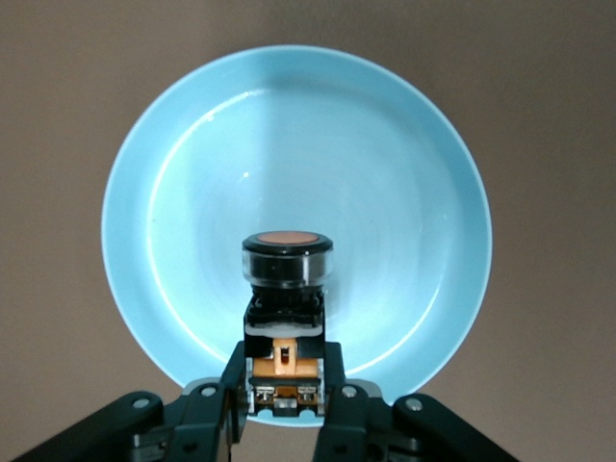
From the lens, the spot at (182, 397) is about 4.8 in away.
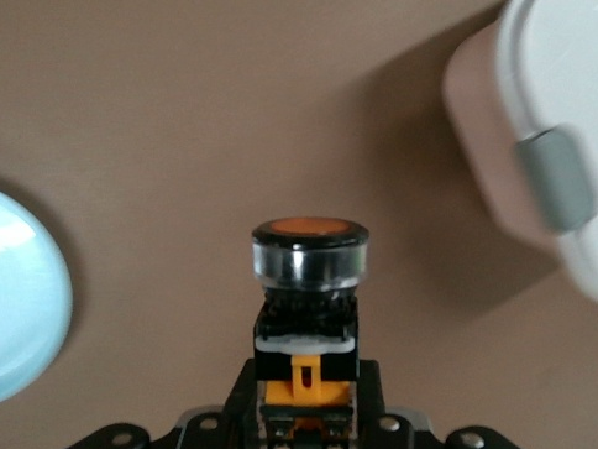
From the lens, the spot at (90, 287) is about 15.9 in away.
